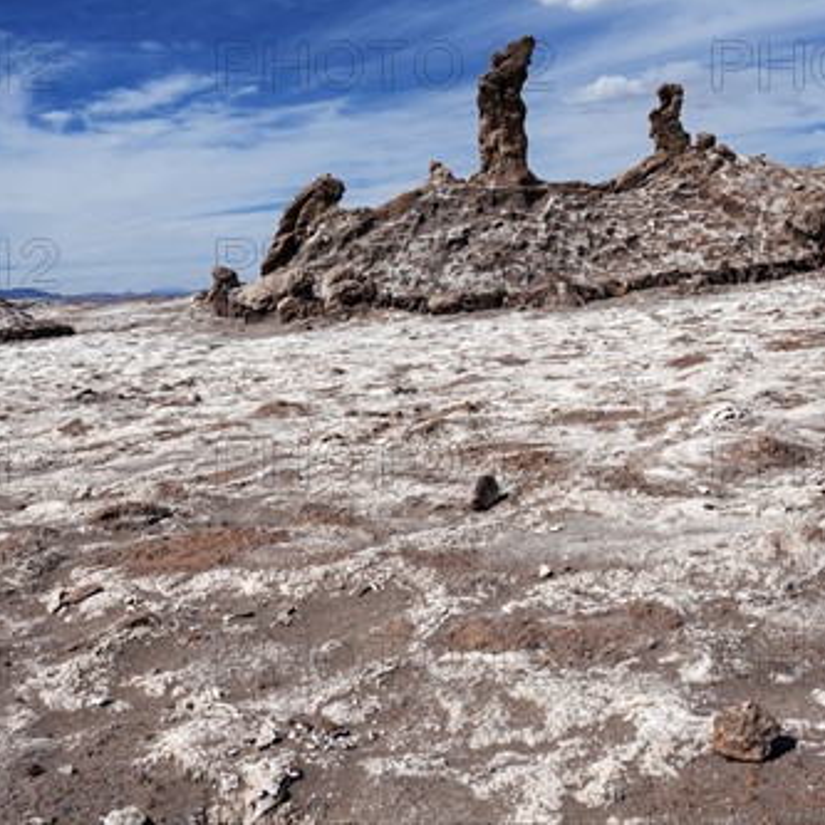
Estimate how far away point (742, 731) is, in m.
3.441
